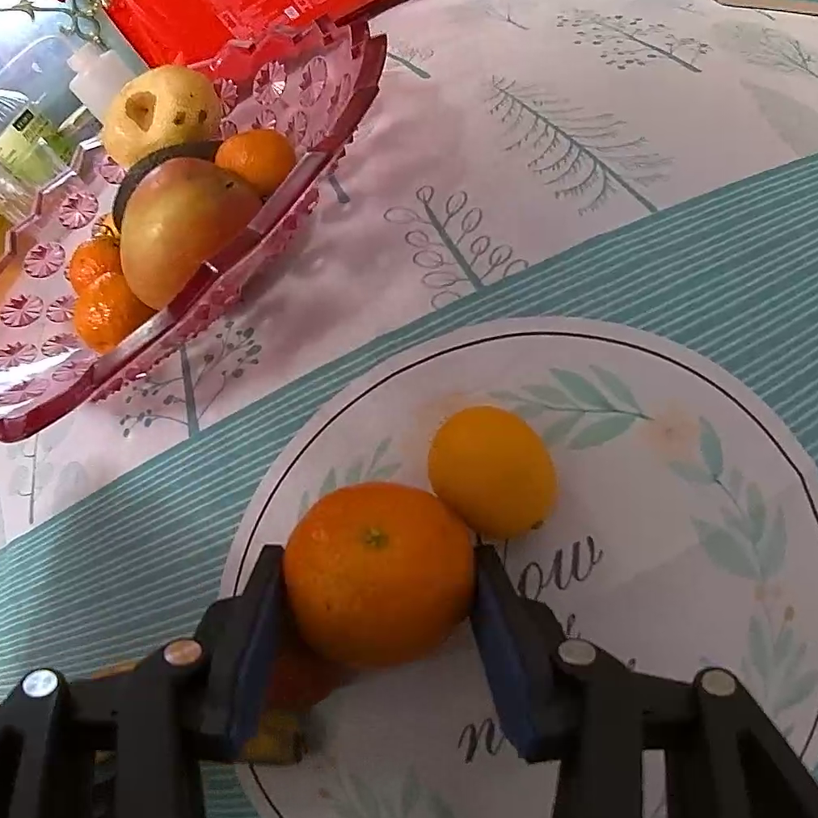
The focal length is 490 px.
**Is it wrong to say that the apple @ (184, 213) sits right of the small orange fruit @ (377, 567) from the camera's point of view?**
Yes.

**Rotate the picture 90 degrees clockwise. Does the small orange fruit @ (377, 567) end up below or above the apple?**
Below.

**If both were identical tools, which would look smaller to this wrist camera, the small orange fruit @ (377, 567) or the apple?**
The apple.

